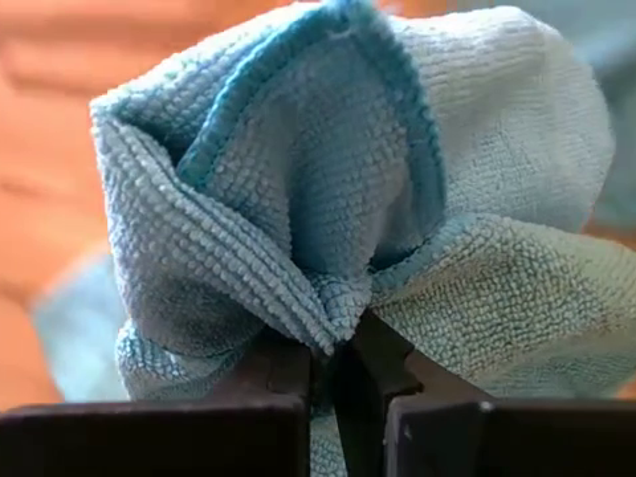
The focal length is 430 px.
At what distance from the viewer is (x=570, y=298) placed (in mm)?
110

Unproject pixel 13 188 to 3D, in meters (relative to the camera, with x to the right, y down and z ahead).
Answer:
(-0.300, -0.049, 0.400)

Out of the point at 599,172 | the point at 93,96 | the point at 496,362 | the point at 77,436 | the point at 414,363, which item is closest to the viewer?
the point at 77,436

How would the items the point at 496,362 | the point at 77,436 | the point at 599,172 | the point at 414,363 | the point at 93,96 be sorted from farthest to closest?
the point at 93,96, the point at 599,172, the point at 496,362, the point at 414,363, the point at 77,436

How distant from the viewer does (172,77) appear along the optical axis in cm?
7.5

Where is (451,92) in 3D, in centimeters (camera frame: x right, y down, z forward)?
(2.9, -3.2, 9.7)

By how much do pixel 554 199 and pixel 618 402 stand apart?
10.2 centimetres

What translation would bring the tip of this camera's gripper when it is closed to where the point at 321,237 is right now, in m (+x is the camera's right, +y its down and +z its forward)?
(-0.001, -0.019, -0.021)

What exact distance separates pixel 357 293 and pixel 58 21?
0.457 m

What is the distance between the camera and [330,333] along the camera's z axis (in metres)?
0.081

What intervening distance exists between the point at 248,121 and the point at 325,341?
0.042 m

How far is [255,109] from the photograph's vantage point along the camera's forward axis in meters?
0.073

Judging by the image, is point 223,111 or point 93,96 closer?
point 223,111

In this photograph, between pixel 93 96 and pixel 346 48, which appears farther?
pixel 93 96

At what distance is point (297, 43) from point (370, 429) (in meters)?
0.063

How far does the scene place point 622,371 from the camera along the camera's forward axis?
5.22 inches

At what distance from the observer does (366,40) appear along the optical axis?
0.239 feet

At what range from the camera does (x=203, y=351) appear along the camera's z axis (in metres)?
0.091

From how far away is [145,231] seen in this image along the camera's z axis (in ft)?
0.245

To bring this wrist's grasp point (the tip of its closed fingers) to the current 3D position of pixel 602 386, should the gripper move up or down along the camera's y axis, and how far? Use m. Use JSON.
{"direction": "down", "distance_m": 0.025}

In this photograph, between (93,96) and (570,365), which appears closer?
(570,365)

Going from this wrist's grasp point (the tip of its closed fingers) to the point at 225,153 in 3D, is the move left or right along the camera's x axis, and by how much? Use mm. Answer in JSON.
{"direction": "left", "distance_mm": 18}

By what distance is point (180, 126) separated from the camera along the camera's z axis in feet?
0.250

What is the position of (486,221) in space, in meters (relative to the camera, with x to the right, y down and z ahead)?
(0.039, -0.004, 0.105)

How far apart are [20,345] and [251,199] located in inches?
16.98

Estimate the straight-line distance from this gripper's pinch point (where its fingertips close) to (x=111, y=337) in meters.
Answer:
0.286

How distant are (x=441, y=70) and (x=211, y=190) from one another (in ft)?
0.183
